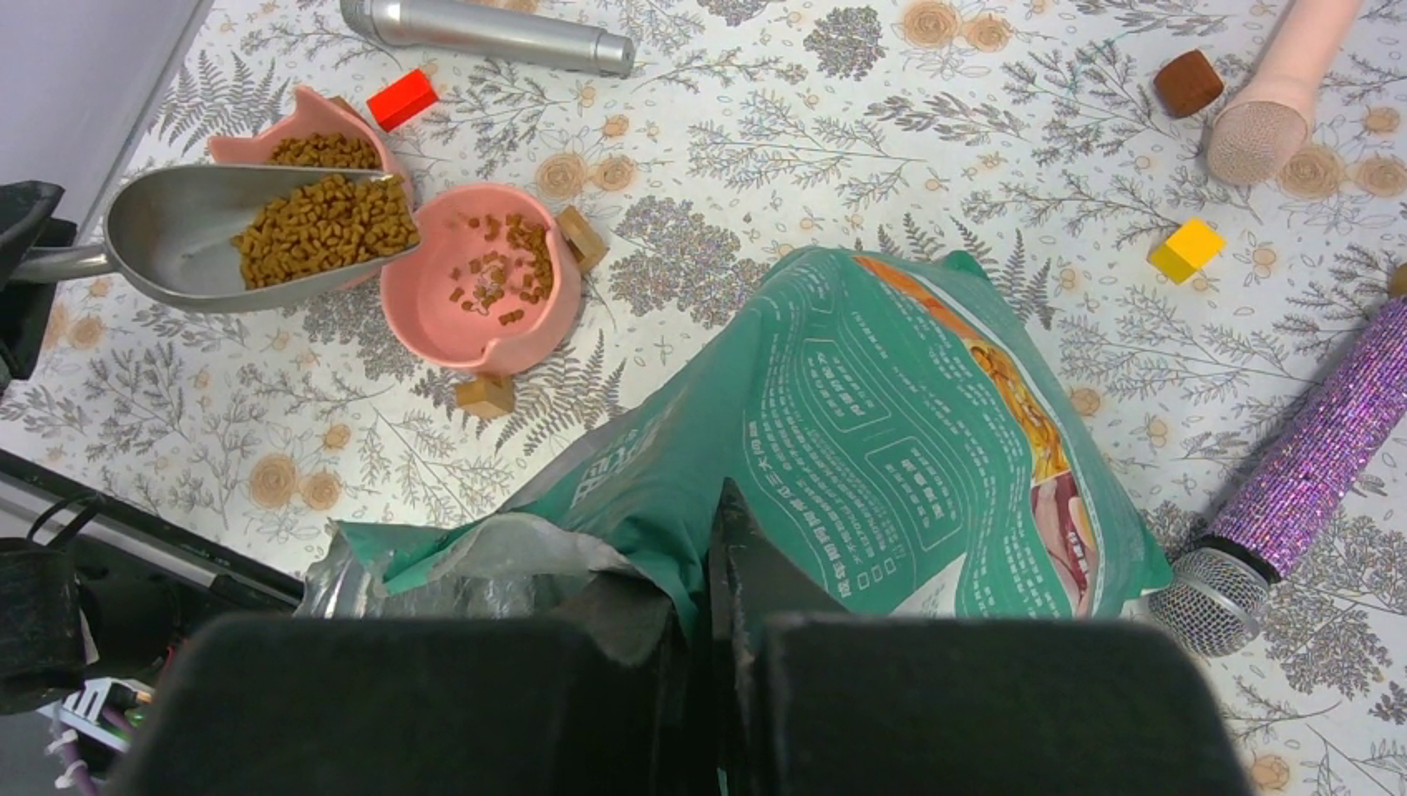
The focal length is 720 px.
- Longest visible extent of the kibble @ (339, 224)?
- 3.6 inches
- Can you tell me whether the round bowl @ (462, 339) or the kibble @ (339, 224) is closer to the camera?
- The kibble
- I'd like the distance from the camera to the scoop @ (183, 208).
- 14.3 inches
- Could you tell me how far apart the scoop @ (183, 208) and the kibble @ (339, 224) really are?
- 2.9 inches
